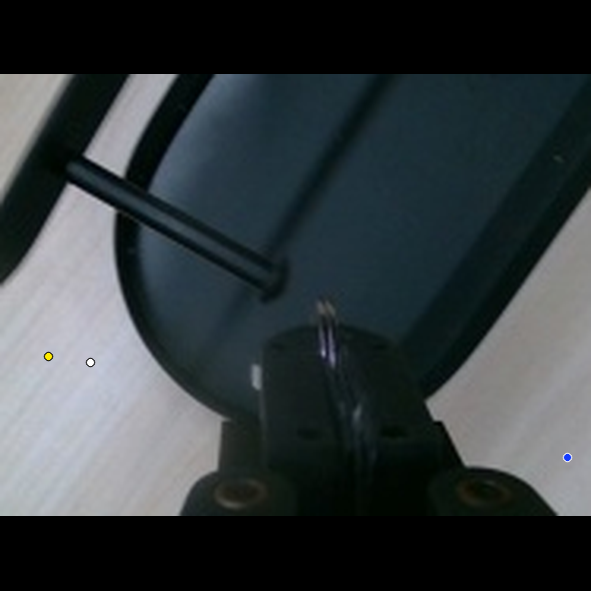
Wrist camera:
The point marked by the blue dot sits 303 millimetres from the camera.
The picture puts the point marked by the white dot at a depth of 290 millimetres.
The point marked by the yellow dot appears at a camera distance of 289 millimetres.
